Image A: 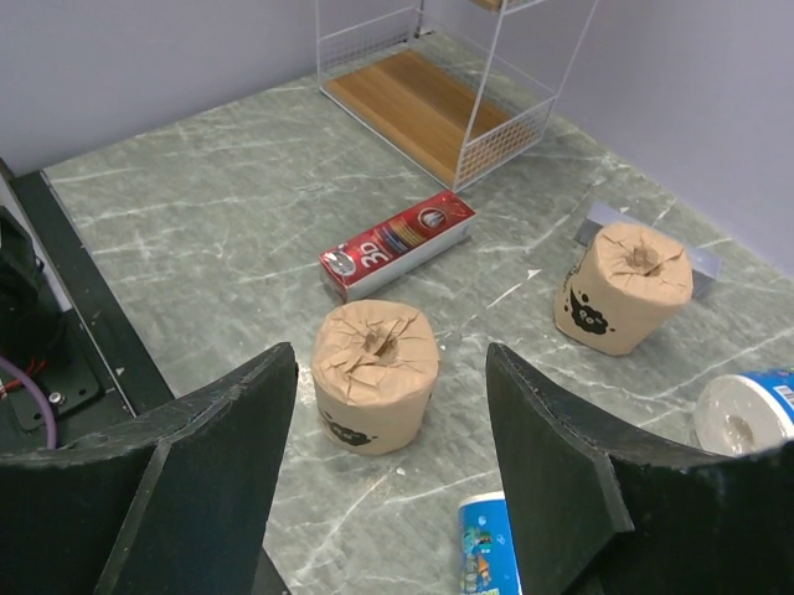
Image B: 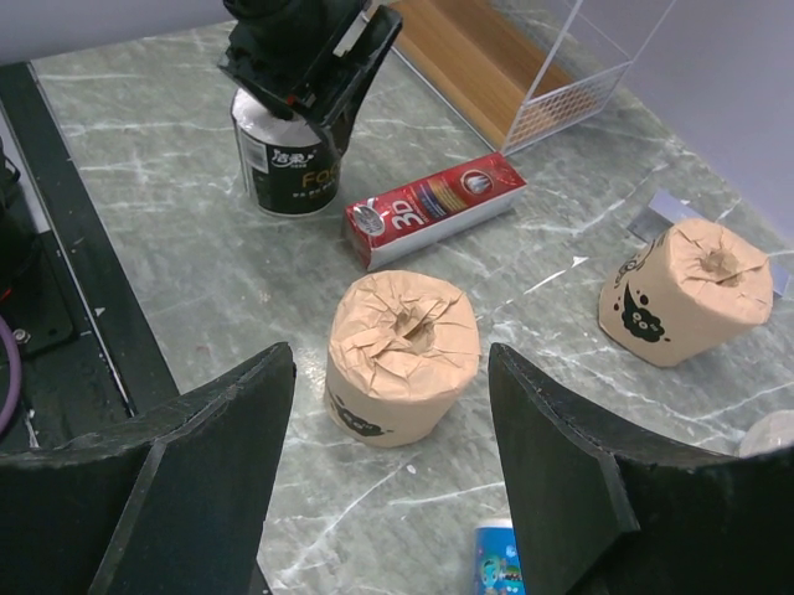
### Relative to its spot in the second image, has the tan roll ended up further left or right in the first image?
Right.

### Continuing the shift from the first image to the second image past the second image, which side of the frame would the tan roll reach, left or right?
Left.

